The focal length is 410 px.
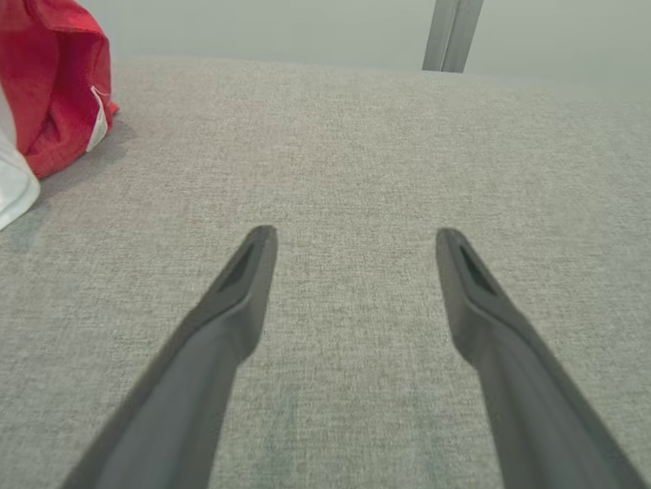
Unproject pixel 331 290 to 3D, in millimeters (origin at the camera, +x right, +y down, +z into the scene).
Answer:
(3, 20, 180)

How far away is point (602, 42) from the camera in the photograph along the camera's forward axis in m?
0.638

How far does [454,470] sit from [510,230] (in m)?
0.123

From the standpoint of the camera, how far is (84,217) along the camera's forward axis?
0.205 m

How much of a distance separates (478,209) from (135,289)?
17.6 cm

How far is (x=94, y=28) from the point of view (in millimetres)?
209

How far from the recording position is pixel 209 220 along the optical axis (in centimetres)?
20.5

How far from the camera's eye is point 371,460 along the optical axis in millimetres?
139

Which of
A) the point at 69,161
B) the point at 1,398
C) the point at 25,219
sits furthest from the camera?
the point at 69,161

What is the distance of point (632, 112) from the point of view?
0.333m

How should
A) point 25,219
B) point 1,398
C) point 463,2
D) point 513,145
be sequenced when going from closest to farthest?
point 1,398
point 25,219
point 513,145
point 463,2

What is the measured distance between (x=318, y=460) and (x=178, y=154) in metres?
0.185

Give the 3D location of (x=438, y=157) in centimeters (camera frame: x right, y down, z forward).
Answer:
(7.3, -5.6, 25.2)

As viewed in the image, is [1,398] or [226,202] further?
[226,202]

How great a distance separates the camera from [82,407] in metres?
0.146

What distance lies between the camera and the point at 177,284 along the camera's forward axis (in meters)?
0.179

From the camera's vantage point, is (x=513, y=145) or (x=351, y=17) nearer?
(x=513, y=145)

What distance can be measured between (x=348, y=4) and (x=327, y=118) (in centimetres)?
43.0

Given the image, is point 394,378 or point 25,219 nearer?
point 394,378

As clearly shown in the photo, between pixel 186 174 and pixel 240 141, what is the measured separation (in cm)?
4.4

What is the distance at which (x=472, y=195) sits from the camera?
0.227 metres

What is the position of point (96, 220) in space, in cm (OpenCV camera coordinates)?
(-11.4, -1.2, 20.4)

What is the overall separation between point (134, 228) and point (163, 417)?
0.157m
